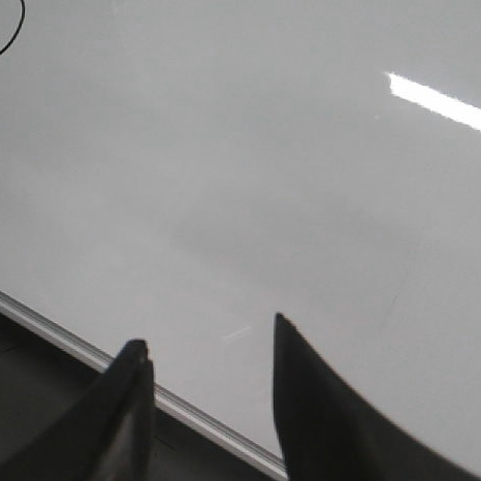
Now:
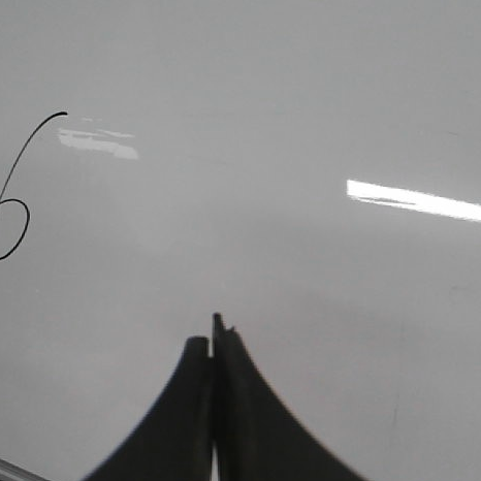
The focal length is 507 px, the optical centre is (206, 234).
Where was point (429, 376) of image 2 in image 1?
[438, 271]
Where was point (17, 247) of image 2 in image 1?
[6, 48]
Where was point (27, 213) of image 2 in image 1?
[22, 8]
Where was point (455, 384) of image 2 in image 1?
[463, 284]
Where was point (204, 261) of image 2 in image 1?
[222, 106]
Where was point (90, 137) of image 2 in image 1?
out of view
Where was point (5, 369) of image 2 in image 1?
out of view
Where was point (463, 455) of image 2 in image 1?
[449, 354]
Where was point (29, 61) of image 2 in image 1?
out of view
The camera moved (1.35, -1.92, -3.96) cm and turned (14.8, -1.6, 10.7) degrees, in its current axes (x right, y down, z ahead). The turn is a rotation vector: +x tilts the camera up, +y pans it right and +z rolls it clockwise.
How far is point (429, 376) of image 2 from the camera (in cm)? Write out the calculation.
Same point in image 1: (438, 271)
Lens distortion: small
Without the rotation = (438, 271) rotated by (-14.8, 1.6, -10.7) degrees = (481, 360)
Disparity in x = 481 - 429 = 52 px
Pixels from centre = 481 - 206 = 275 px
Depth = (focal length * move right - pixels from centre * move ahead) / disparity = (507 * 1.35 - 275 * (-3.96)) / 52 = (684.45 - (-1089)) / 52 = 1773.45 / 52 = 34.1 cm
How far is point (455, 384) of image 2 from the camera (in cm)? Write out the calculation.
Same point in image 1: (463, 284)
Lens distortion: small
Without the rotation = (463, 284) rotated by (-14.8, 1.6, -10.7) degrees = (512, 369)
Disparity in x = 512 - 455 = 57 px
Pixels from centre = 512 - 206 = 306 px
Depth = (focal length * move right - pixels from centre * move ahead) / disparity = (507 * 1.35 - 306 * (-3.96)) / 57 = (684.45 - (-1211.76)) / 57 = 1896.21 / 57 = 33.3 cm
